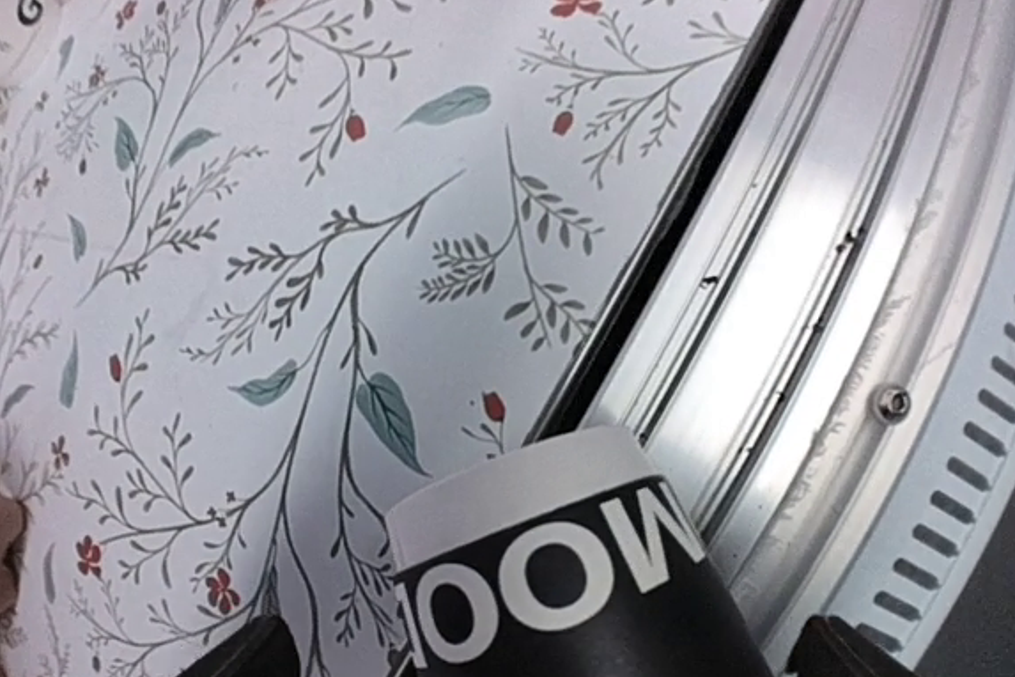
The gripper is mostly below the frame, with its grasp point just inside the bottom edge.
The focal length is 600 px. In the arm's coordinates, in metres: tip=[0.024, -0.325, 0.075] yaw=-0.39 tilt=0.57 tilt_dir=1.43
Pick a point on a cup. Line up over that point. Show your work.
Cup: pixel (587, 654)
Where the gripper would land: (546, 658)
Gap right in the image ≈ 0.008 m
Gap up in the image ≈ 0.002 m
Image right, in the arm's axes = (cos(yaw), sin(yaw)) = (cos(-0.39), sin(-0.39)) = (0.925, -0.380)
Image up, in the arm's axes = (-sin(yaw), cos(yaw)) = (0.380, 0.925)
Move = gap right × image right + gap up × image up = 0.008 × (0.925, -0.380) + 0.002 × (0.380, 0.925) = (0.008, -0.001) m
Goal = tip + move = (0.024, -0.325) + (0.008, -0.001) = (0.032, -0.326) m
Distance to move = √(0.008² + (-0.001)²) = 0.008 m
Already lined up (within 0.02 m)? 0.008 < 0.02, so yes
